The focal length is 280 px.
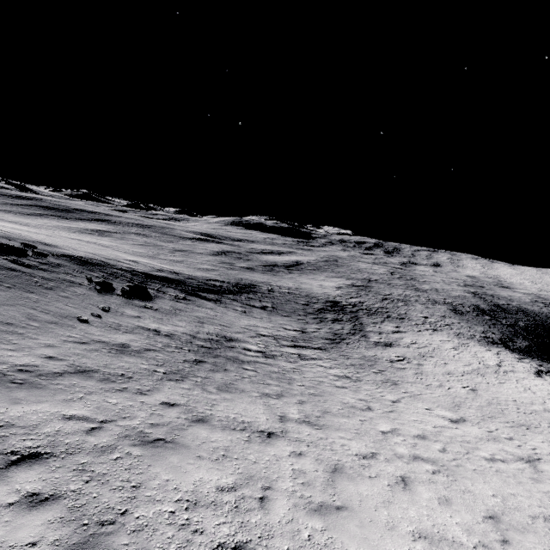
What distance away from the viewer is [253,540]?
4.85m

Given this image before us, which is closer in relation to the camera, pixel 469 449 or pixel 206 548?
pixel 206 548

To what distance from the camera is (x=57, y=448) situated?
18.0 feet

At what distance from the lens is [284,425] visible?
966cm

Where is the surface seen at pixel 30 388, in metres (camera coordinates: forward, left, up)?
(7.08, 6.30, -2.91)

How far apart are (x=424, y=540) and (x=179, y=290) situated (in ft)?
85.6

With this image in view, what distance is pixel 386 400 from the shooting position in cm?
1546

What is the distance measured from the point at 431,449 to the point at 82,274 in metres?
24.2

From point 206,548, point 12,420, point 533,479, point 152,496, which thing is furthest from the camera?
point 533,479

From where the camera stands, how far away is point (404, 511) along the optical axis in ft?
22.0

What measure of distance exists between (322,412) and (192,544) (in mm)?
8122

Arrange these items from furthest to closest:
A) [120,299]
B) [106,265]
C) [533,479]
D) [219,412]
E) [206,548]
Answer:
[106,265], [120,299], [533,479], [219,412], [206,548]

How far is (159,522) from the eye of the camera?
465 centimetres

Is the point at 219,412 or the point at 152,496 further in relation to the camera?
the point at 219,412

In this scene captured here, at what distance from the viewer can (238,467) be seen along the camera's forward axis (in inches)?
263

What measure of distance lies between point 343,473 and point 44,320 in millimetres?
12849

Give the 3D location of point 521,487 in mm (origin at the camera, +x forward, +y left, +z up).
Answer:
(9086, -8135, -7027)

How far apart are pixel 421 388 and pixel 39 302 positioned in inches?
902

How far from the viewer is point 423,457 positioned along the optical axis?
9.79 meters

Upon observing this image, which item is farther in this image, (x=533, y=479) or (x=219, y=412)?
(x=533, y=479)

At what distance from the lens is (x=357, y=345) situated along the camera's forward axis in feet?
87.1

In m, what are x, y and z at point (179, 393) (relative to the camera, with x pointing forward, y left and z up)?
(9.50, 3.31, -4.08)

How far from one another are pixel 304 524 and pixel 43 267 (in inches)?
870
